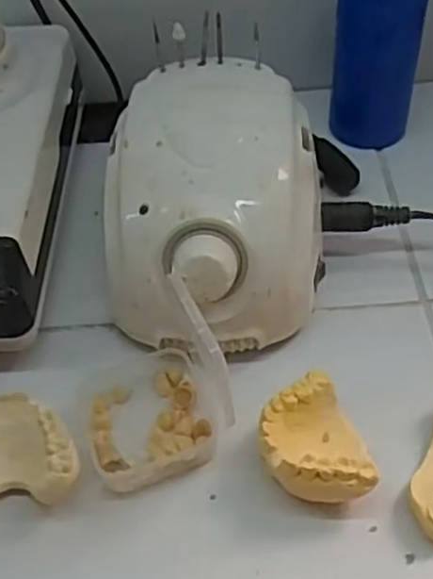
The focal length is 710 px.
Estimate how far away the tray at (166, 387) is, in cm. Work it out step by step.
Opposite edges: (165, 276), (165, 479)
Physical size ≈ 9.0 cm
Apparent size = 479 − 276 = 203 px
Distance from the camera = focal length × physical size ÷ apparent size = 710 × 9.0 ÷ 203 = 31.5 cm
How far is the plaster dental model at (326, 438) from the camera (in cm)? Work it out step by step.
Opposite edges: (281, 390), (342, 503)
Physical size ≈ 5.5 cm
Apparent size = √((342 − 281)² + (503 − 390)²) = 128 px
Distance from the camera = focal length × physical size ÷ apparent size = 710 × 5.5 ÷ 128 = 30.5 cm
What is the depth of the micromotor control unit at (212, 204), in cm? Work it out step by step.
Opposite edges: (228, 56), (228, 352)
Physical size ≈ 14.9 cm
Apparent size = 352 − 56 = 296 px
Distance from the camera = focal length × physical size ÷ apparent size = 710 × 14.9 ÷ 296 = 35.7 cm
